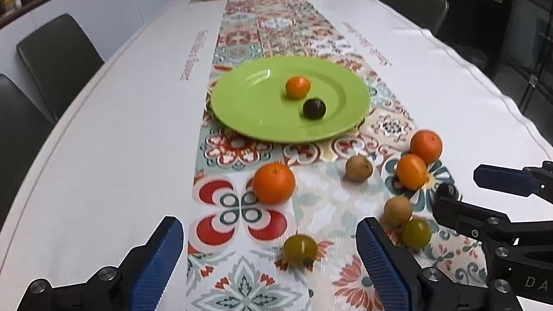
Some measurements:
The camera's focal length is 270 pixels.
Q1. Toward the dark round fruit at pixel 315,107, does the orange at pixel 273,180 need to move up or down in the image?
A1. up

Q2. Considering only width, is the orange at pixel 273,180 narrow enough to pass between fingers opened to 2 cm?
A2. no

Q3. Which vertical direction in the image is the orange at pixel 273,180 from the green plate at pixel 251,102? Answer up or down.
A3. down

